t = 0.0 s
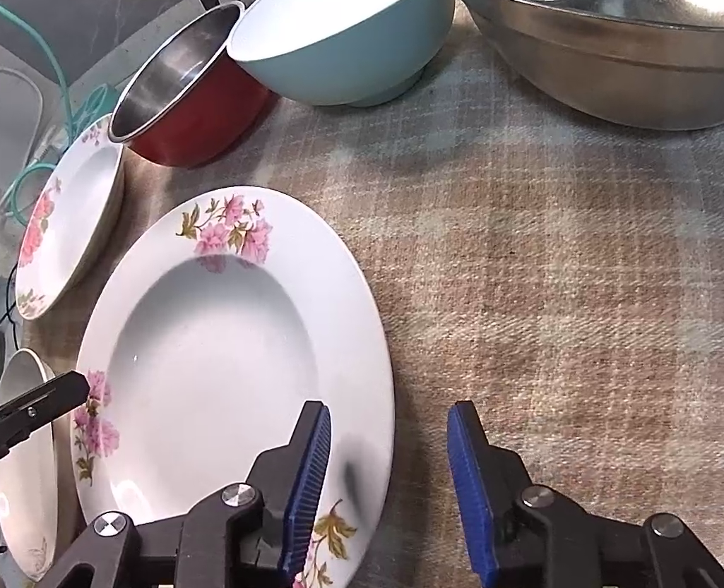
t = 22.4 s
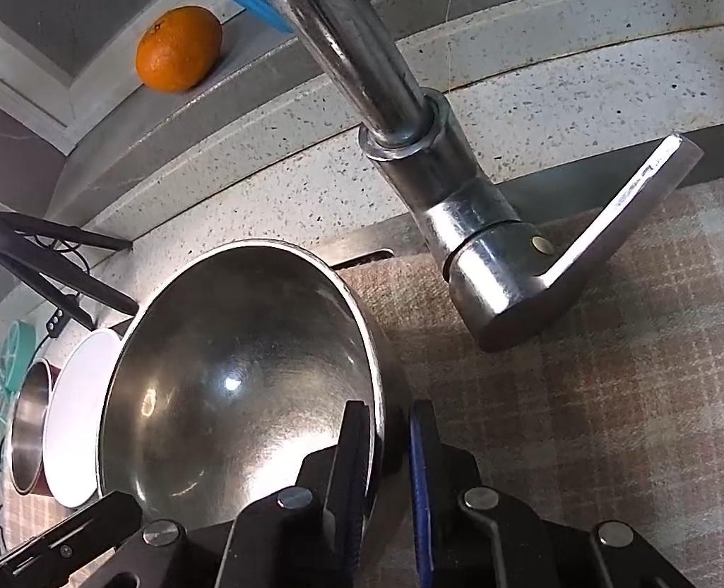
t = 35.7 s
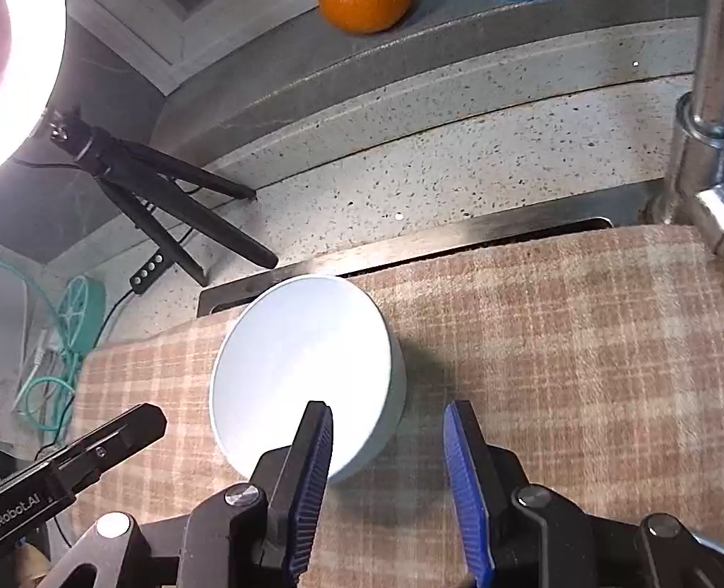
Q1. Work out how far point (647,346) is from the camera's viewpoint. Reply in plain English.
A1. Close to 18.2 cm.

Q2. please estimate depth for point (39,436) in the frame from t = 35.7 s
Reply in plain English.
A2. Maybe 50.5 cm.

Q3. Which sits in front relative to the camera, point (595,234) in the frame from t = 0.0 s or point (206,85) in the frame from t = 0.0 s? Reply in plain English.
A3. Looks like point (595,234) in the frame from t = 0.0 s.

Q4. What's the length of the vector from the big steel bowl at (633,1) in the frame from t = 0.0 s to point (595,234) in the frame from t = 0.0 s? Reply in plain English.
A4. Estimated: 10.9 cm.

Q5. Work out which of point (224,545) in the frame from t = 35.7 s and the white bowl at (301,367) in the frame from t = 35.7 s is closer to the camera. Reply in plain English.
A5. Point (224,545) in the frame from t = 35.7 s is closest.

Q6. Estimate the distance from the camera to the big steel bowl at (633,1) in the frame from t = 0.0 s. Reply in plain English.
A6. 12.7 cm from the camera.

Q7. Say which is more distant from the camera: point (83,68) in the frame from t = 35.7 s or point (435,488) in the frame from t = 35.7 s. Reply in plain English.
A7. Point (83,68) in the frame from t = 35.7 s, I'd say.

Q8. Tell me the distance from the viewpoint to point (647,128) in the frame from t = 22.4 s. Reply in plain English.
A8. Around 20.0 cm.

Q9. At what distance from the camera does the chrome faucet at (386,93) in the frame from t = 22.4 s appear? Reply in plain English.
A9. 12.4 cm, roughly.

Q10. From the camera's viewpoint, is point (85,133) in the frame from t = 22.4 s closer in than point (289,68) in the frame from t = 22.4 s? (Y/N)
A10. N.

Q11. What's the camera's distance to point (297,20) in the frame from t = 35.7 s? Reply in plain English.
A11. 35.0 cm.

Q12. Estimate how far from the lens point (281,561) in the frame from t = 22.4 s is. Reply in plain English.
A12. 6.3 cm or so.

